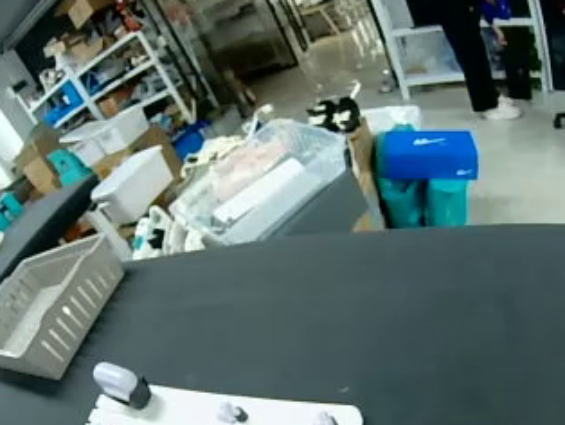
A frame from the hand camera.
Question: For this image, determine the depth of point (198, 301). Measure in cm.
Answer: Point (198, 301) sits about 44.9 cm away.

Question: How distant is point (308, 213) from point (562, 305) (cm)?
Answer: About 57.0 cm.

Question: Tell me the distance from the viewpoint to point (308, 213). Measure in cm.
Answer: Maybe 79.1 cm.

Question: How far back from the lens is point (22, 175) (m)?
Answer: Around 3.662 m.

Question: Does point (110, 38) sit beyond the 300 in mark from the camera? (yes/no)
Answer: no

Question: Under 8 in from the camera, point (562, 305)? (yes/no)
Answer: no

